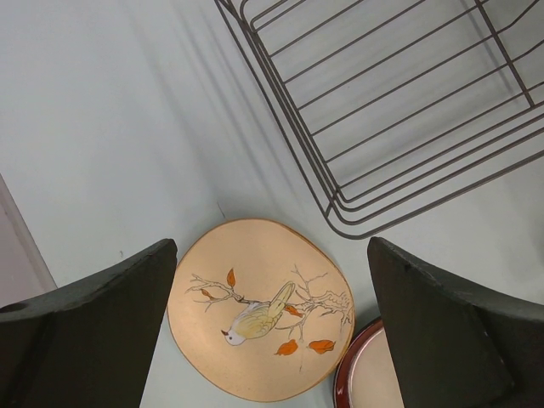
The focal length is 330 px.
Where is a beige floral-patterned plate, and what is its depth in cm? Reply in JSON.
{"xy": [261, 305], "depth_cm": 37.3}
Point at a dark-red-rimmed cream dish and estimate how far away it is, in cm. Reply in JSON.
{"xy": [365, 382], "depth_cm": 36.1}
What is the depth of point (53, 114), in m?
0.40
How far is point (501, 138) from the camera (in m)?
0.32
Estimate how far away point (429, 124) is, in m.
0.33
